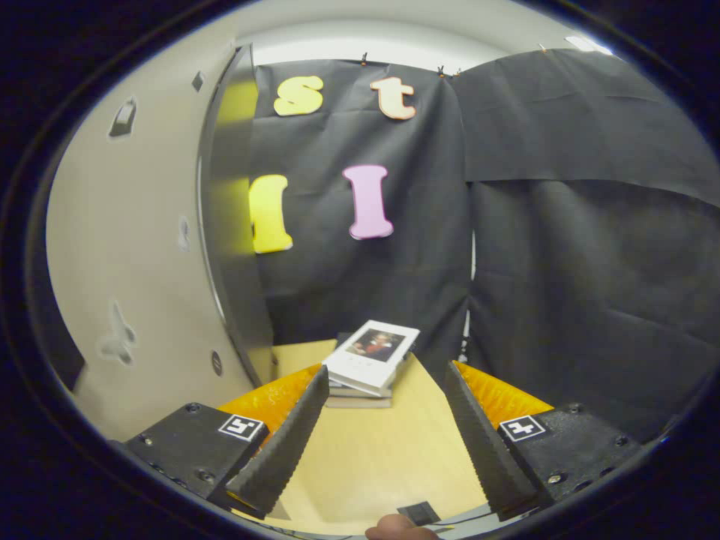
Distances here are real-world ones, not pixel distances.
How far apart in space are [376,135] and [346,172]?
0.23m

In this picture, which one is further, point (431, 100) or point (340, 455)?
point (431, 100)

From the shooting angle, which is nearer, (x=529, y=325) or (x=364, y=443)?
(x=364, y=443)

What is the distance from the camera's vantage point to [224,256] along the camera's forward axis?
1.168 ft

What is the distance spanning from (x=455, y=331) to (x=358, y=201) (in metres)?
0.78

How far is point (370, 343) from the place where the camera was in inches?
22.37

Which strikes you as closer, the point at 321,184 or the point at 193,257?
the point at 193,257

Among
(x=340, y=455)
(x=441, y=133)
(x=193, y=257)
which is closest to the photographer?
(x=193, y=257)

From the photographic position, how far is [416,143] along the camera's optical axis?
80.7 cm

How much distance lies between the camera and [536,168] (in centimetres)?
55.4

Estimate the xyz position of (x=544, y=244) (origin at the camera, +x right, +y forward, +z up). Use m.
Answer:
(0.582, 0.603, 0.099)

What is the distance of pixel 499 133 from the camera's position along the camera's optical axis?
0.64 metres

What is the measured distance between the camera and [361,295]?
2.913 ft

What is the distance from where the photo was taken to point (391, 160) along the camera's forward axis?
0.81 meters

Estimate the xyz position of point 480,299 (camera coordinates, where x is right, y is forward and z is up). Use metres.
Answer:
(0.507, 0.926, -0.142)

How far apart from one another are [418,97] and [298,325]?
119.0 centimetres

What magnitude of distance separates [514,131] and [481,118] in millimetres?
193

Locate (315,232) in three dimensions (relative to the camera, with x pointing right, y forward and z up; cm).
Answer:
(-15.4, 81.1, 14.4)

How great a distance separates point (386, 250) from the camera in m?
0.88

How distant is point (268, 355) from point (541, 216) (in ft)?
3.02

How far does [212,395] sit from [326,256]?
65.5cm

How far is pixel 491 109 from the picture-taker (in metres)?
0.62

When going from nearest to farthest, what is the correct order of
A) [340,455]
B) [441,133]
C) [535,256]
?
[340,455] < [535,256] < [441,133]
